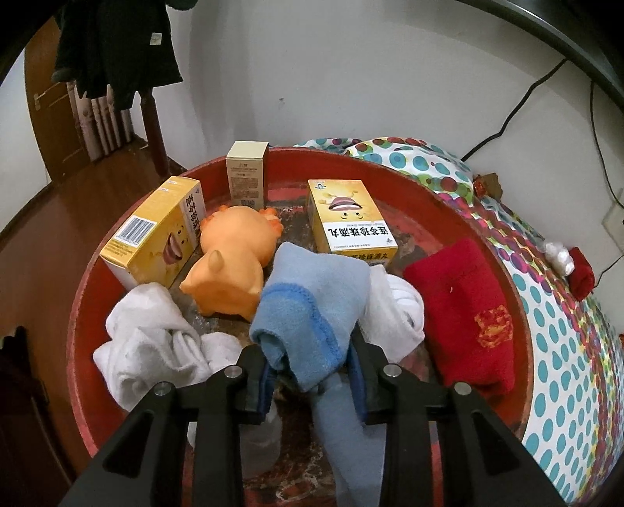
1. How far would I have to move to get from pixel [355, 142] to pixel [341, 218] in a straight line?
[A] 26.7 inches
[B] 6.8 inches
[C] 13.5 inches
C
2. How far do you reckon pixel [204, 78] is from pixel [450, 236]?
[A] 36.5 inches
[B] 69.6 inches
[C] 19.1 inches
A
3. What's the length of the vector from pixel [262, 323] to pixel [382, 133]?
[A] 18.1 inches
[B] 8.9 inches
A
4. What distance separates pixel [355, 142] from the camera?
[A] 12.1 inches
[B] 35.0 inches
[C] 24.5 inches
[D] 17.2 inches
D
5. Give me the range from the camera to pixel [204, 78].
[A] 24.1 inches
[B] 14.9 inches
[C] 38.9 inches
A
